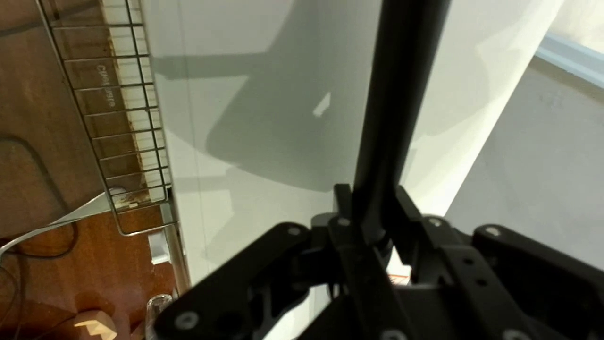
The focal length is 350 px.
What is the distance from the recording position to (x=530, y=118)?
142.0cm

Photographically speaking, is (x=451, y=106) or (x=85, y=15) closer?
(x=451, y=106)

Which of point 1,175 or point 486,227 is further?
point 1,175

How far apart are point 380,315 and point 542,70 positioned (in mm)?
1638

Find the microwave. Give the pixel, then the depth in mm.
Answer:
(282, 142), 165 mm

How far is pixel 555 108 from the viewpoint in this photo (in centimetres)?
134.0

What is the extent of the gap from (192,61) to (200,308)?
84 millimetres

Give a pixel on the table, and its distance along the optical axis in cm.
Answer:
(118, 264), 44.4 cm

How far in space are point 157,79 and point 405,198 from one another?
0.356ft

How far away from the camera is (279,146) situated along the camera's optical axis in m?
0.165

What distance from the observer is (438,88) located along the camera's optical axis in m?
0.191

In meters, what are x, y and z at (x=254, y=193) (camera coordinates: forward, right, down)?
(0.179, -0.026, 0.011)

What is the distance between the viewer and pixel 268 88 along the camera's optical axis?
143 millimetres

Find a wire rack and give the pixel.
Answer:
(148,108)

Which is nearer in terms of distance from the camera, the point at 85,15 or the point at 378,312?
the point at 378,312

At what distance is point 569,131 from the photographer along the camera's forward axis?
130.7 cm

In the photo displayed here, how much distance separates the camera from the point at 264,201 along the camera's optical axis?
18.6 centimetres

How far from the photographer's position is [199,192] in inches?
6.44

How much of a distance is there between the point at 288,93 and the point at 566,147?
60.78 inches

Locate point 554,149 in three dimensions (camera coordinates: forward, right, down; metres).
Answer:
(1.357, 0.978, -0.085)

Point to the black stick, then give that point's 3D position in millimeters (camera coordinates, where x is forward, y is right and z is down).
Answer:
[393,108], at (117, 30, -21)
